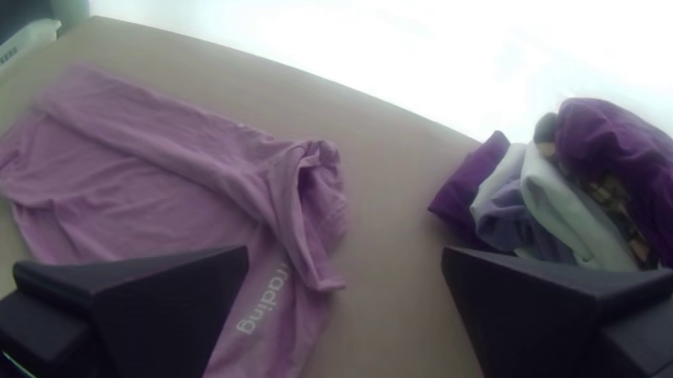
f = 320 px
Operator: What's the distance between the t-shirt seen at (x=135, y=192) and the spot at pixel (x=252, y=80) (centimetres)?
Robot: 24.8
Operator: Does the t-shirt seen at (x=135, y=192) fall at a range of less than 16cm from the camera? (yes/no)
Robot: No.
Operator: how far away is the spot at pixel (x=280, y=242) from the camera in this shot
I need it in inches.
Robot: 11.6
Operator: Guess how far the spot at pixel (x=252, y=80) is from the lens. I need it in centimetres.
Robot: 45.3
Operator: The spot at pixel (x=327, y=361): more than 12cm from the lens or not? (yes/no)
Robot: Yes.
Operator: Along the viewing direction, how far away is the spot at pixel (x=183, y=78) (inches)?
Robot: 17.1
